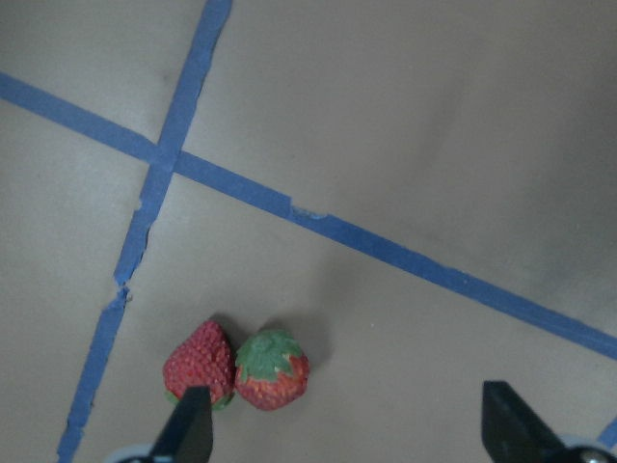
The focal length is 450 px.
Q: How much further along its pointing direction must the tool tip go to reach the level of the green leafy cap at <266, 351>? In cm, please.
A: approx. 2.3 cm
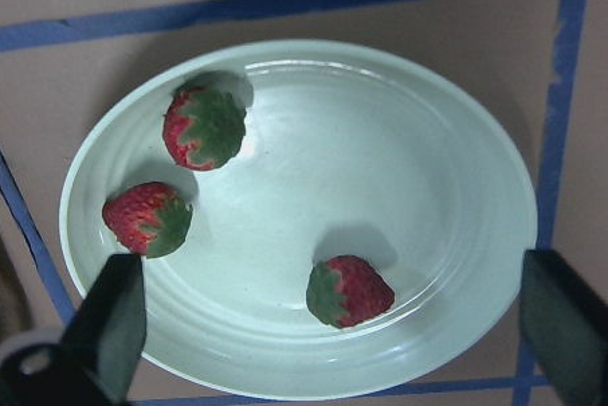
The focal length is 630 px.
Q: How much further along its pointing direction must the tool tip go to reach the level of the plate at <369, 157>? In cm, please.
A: approx. 10.3 cm
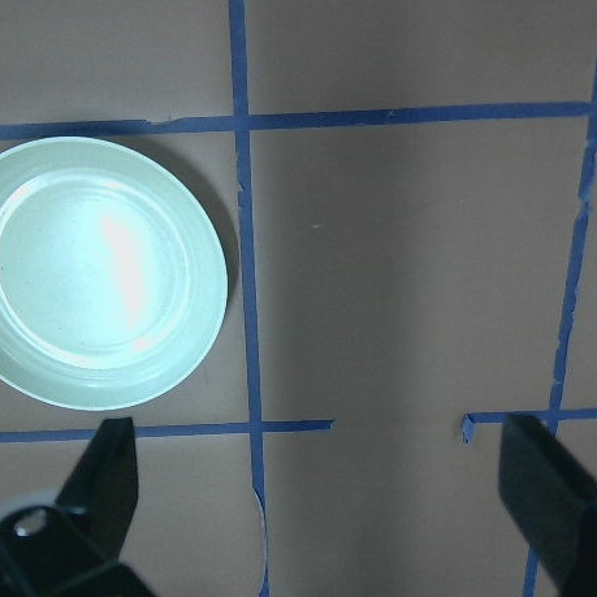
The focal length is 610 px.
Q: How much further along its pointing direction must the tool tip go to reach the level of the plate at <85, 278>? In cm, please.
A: approx. 27.6 cm
